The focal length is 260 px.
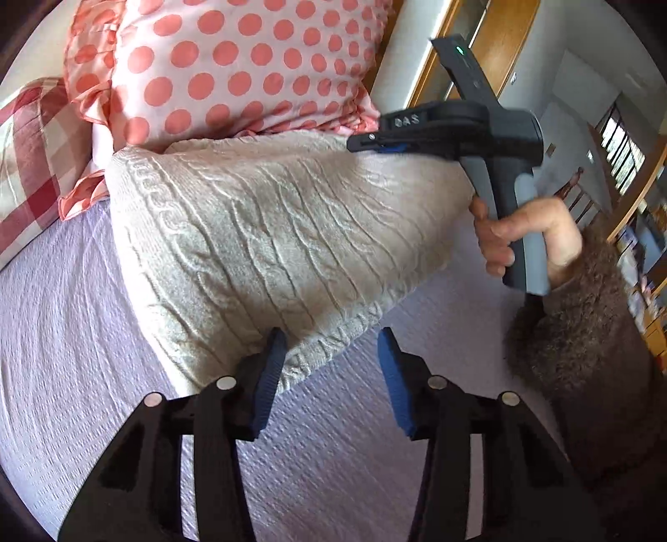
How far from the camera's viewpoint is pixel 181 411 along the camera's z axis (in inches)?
2.45

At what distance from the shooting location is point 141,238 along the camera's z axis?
9.9 centimetres

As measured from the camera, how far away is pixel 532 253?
0.14m

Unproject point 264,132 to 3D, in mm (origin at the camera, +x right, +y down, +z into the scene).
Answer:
(-92, -188, 298)

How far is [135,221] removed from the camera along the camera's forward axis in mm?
103

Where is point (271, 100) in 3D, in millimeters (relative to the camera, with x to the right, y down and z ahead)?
(-70, -198, 240)

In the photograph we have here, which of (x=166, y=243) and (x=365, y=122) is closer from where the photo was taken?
(x=166, y=243)

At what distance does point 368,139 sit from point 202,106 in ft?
0.54

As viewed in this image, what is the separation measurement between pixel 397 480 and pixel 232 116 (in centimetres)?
33.9

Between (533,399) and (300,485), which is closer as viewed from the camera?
(300,485)

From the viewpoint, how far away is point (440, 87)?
41.58 inches

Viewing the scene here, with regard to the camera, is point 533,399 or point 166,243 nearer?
point 166,243

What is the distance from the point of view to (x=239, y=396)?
0.230ft

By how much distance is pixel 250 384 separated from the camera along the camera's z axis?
0.07 metres

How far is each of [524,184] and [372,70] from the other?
47.2cm

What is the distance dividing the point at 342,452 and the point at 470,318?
0.15 m

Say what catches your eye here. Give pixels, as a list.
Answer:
- lilac bed sheet [63, 355]
- red checked pillow [29, 167]
- cream cable-knit sweater [271, 234]

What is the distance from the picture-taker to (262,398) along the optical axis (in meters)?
0.07
